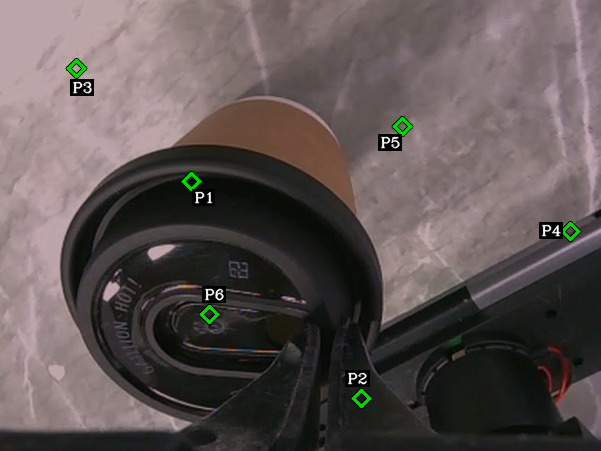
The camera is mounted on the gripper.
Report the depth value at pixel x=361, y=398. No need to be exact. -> roughly 9 centimetres
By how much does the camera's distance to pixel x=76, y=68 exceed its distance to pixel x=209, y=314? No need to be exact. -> roughly 8 centimetres
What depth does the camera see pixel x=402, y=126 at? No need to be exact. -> roughly 24 centimetres
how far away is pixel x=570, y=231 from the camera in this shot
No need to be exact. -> roughly 26 centimetres
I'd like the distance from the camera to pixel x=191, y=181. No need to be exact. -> roughly 14 centimetres
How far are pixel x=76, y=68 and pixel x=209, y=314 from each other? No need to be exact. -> roughly 13 centimetres
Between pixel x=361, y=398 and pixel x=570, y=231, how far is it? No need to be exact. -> roughly 21 centimetres
